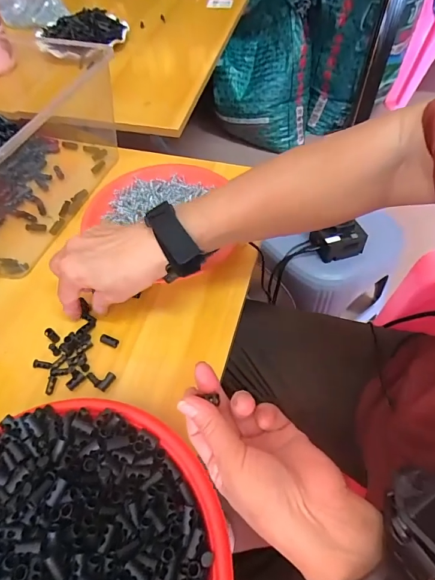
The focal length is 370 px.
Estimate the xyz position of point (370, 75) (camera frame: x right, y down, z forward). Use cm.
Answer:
(50.8, -71.4, 125.0)

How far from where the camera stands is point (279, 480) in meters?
0.229

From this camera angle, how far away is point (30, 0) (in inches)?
32.35

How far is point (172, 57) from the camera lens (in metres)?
1.063

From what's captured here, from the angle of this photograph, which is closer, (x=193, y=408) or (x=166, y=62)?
(x=193, y=408)

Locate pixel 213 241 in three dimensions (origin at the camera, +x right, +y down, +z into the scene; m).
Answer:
(-0.004, -0.040, 0.310)

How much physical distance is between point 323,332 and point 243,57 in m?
1.149

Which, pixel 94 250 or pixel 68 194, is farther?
pixel 68 194

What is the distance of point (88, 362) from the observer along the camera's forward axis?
0.366 meters

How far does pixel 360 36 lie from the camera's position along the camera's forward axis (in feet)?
3.753

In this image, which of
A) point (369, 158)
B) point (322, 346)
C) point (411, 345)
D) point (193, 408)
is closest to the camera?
point (193, 408)

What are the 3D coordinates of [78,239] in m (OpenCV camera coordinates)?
(-0.126, -0.046, 0.331)

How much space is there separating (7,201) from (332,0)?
124.8 cm

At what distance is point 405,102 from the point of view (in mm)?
1546

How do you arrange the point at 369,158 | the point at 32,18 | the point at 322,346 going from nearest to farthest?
the point at 369,158, the point at 322,346, the point at 32,18

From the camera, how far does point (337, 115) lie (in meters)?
1.391

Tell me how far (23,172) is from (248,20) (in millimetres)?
1032

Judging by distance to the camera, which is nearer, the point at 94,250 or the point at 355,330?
the point at 94,250

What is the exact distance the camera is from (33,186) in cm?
51.2

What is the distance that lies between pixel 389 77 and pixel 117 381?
141.2 centimetres

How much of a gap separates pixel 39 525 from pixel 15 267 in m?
0.287

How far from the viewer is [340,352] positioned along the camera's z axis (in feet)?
1.589

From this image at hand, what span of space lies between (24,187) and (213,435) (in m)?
0.438
